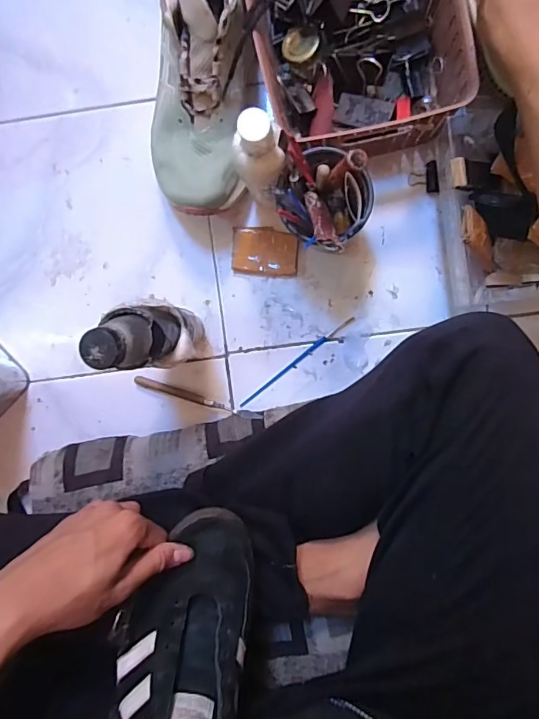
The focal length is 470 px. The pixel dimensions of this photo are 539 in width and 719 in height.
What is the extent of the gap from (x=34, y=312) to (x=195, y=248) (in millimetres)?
202

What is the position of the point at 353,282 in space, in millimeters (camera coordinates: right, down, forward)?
(101, -91, 520)

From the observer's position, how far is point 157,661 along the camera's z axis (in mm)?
385

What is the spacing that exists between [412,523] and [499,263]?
0.887 feet

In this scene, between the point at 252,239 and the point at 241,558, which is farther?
the point at 252,239

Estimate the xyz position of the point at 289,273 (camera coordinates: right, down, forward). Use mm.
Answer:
(28, -102, 528)

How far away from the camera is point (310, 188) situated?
43.8 cm

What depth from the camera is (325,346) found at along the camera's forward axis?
0.528m

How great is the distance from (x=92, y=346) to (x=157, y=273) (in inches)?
8.38

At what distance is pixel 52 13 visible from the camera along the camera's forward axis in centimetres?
54.7

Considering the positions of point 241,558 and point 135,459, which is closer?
point 241,558

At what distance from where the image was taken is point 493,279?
461 mm

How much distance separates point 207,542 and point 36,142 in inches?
18.99

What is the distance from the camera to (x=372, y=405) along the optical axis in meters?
0.407

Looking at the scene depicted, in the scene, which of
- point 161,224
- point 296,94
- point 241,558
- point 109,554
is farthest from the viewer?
point 161,224

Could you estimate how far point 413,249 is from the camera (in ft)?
1.659

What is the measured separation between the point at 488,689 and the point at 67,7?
808mm

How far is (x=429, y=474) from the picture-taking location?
0.375 meters

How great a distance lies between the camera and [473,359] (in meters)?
0.359

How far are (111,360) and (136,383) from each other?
0.205 meters

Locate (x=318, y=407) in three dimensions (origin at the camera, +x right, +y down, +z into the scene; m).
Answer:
(0.053, 0.044, 0.459)

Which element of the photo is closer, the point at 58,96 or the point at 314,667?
the point at 314,667

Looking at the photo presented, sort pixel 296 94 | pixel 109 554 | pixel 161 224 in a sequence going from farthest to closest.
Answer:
pixel 161 224 > pixel 296 94 > pixel 109 554
